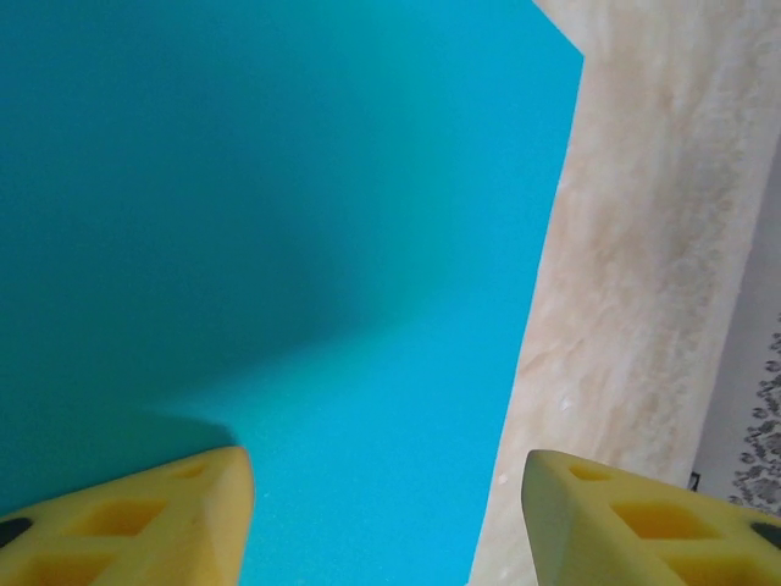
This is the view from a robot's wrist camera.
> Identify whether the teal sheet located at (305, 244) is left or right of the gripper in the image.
Left
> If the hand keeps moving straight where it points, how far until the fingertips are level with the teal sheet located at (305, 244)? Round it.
2 cm
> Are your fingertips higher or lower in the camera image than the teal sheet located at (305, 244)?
Lower
